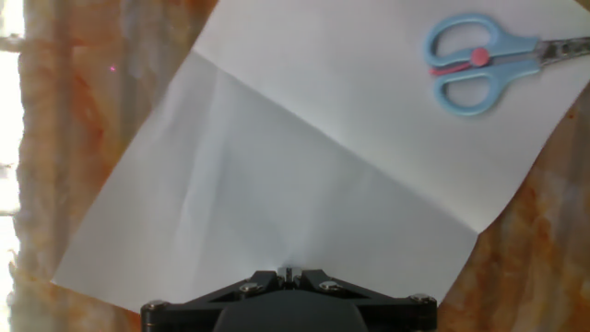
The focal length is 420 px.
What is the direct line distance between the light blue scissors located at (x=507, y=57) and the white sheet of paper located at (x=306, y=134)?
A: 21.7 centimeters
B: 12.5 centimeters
B
